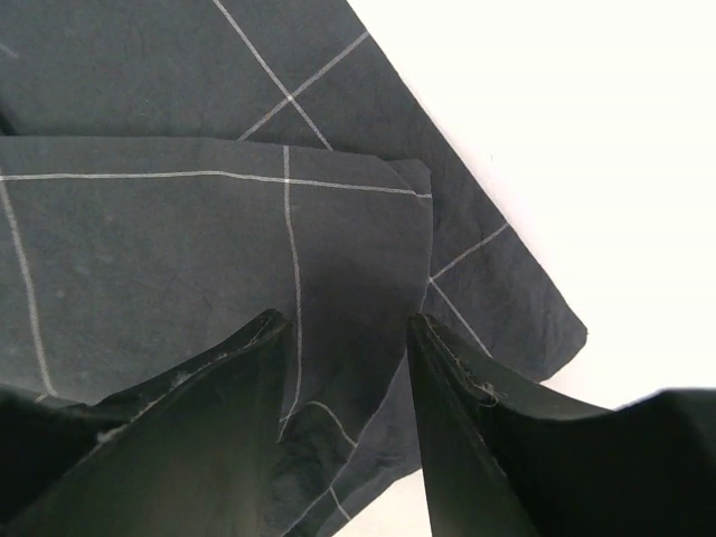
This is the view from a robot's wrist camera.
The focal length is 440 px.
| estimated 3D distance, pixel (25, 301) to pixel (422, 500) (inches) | 7.7 |
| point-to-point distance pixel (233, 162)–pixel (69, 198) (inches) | 2.2 |
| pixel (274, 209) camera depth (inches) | 6.1 |
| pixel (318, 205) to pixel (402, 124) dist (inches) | 1.6 |
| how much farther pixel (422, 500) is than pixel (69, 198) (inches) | 2.9 |
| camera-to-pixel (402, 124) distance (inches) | 6.1 |
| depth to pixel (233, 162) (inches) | 5.9 |
